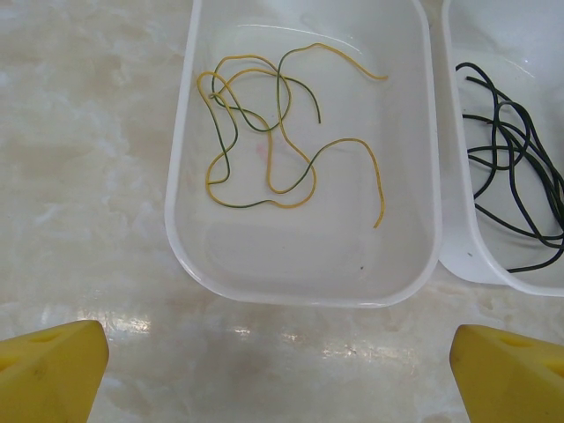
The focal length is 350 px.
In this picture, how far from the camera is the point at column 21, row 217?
9.0 inches.
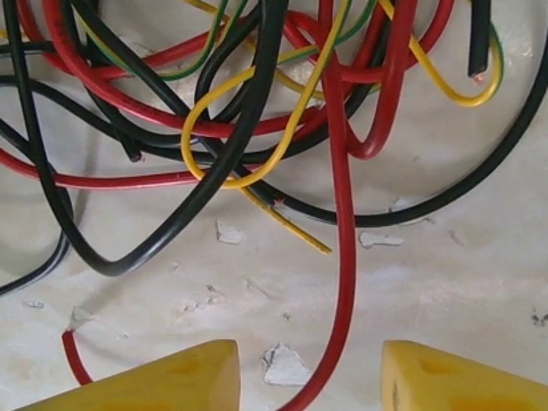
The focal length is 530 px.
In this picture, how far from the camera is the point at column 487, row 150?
4.7 inches.
